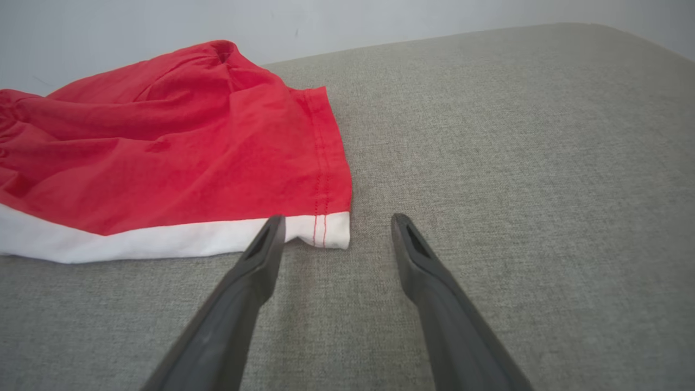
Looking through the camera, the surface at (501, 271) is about 0.11 meters away.
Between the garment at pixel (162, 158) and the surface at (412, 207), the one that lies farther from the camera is the garment at pixel (162, 158).
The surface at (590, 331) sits 0.10 meters from the camera.
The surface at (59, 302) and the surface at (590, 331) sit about 0.24 meters from each other.
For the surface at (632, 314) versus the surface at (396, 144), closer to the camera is the surface at (632, 314).
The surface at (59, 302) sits 0.13 meters from the camera.
